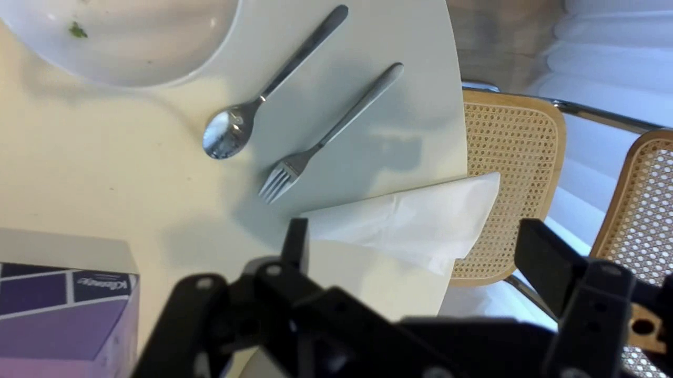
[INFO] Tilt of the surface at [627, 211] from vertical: 38 deg
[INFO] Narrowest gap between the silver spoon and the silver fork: 3.8 cm
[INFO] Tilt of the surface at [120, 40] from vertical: 74 deg
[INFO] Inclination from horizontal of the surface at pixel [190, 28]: 21 deg
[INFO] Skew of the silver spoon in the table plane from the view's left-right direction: 38 deg
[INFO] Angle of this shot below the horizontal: 65 deg
